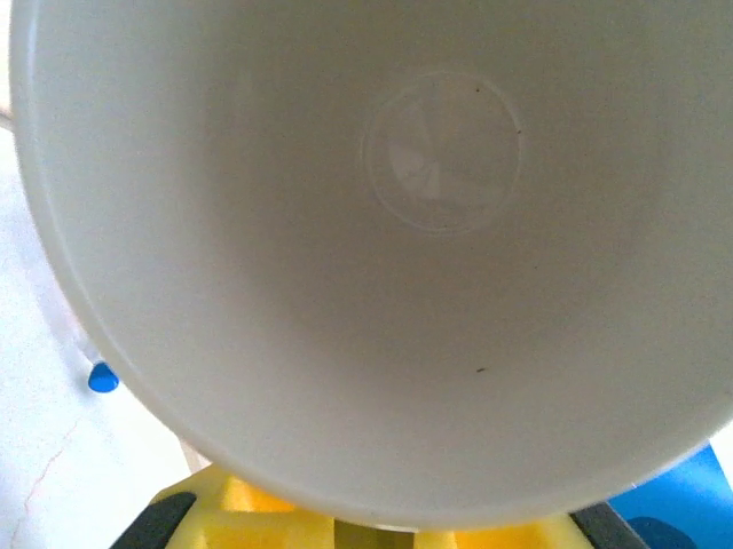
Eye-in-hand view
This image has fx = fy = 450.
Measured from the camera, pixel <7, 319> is 17 in away.
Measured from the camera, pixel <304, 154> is 5 in away.
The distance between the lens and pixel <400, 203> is 6 in.
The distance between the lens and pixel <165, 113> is 3 in.
